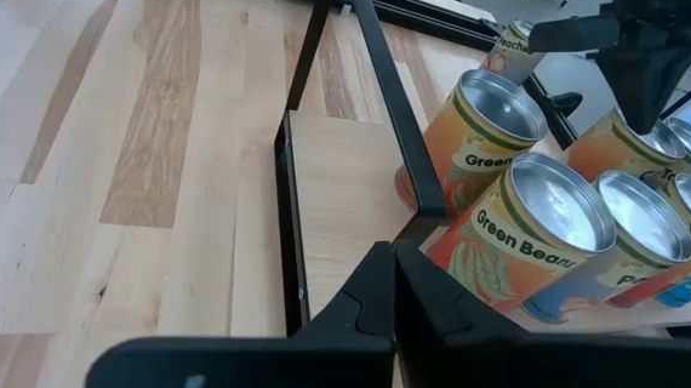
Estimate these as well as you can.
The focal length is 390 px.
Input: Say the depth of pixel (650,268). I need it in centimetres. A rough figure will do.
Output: 23 centimetres
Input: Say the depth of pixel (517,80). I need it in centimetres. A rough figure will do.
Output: 56 centimetres
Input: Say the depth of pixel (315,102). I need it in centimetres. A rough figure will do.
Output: 42 centimetres
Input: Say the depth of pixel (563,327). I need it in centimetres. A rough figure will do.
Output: 29 centimetres
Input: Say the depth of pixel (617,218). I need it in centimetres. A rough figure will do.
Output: 23 centimetres
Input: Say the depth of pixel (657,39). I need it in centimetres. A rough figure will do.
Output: 28 centimetres
